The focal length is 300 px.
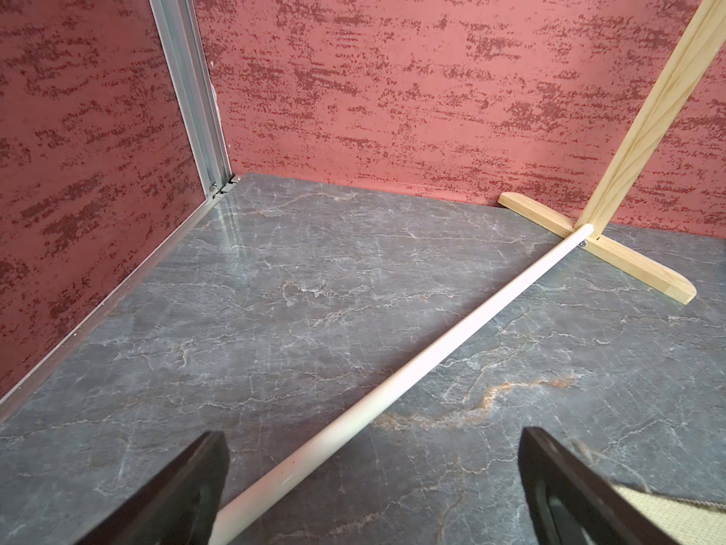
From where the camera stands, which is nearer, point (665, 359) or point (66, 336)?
point (665, 359)

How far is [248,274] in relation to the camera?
29.7 cm

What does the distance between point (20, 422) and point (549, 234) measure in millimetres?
498

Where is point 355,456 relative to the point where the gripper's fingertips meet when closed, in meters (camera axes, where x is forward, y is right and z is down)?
(0.091, -0.008, 0.055)

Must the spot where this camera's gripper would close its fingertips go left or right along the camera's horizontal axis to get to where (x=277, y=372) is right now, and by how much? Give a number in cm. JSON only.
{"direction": "left", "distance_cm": 6.5}

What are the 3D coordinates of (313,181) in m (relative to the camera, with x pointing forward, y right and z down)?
(0.436, -0.070, -0.120)

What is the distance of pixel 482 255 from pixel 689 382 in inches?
7.51

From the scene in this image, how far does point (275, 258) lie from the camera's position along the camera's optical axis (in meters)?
0.315

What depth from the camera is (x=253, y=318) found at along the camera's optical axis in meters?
0.259

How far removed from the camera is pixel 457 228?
37.4 cm

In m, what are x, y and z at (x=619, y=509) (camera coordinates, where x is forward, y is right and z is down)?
(0.061, 0.053, 0.046)

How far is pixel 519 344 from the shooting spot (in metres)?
0.254

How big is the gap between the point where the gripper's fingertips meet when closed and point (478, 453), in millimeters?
131

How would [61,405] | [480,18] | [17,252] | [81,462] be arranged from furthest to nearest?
[480,18]
[17,252]
[61,405]
[81,462]

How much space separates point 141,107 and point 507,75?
41.7cm

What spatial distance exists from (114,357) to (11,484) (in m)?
0.075

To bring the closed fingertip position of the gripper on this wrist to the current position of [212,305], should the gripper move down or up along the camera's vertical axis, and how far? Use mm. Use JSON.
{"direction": "up", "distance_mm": 23}

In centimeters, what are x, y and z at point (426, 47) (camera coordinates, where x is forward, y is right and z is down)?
(35.2, 7.4, -24.5)

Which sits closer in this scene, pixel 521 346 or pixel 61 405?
pixel 61 405

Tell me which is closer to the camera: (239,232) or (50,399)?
(50,399)

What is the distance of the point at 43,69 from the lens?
24.8 cm

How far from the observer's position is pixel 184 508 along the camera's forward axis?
77 millimetres

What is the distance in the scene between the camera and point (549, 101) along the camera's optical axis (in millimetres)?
363

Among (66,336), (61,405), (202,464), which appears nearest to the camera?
(202,464)

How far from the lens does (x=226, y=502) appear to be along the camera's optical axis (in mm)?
169

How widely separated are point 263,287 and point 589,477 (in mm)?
262

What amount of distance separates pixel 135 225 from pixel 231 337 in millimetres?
213
